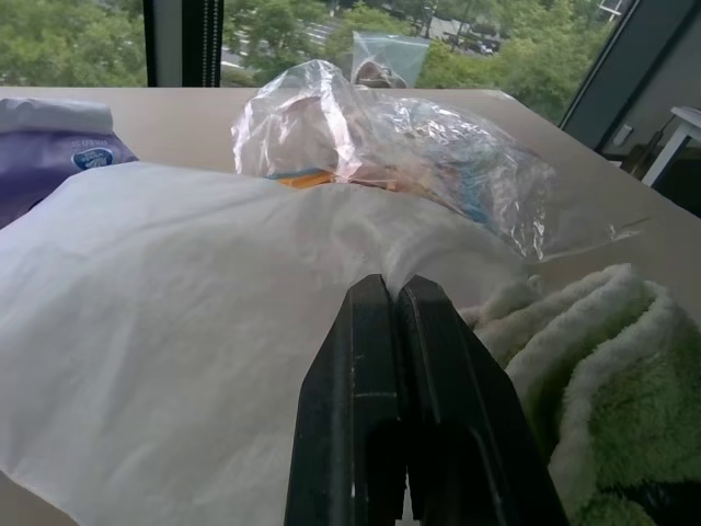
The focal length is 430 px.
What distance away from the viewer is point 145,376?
0.339ft

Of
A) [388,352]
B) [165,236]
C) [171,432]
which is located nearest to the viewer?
[388,352]

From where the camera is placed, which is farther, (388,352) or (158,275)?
(158,275)

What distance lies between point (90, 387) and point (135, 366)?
0.039 feet

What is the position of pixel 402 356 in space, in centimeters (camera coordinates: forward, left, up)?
(7.3, -0.9, -1.5)

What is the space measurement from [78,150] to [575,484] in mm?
280

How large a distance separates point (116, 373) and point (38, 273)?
46 millimetres

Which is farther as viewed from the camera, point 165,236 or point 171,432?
point 165,236

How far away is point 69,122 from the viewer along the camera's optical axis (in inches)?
9.95

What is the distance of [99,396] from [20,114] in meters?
0.218

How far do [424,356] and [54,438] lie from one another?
9.1 cm

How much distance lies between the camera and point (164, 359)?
105mm

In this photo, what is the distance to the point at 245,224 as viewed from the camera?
13.5 centimetres

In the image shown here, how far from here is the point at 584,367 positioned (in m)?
0.090

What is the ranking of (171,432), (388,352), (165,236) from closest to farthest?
1. (388,352)
2. (171,432)
3. (165,236)

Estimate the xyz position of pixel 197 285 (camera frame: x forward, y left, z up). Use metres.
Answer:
(0.118, 0.042, -0.005)

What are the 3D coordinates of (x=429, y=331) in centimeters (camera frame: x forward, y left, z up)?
(7.0, -1.3, -1.0)

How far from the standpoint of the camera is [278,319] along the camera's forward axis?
113mm

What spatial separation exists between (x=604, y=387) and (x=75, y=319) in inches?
5.12

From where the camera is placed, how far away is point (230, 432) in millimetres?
93

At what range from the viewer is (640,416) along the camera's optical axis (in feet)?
0.303

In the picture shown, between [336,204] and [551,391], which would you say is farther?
[336,204]

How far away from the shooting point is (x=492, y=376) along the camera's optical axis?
2.51 inches
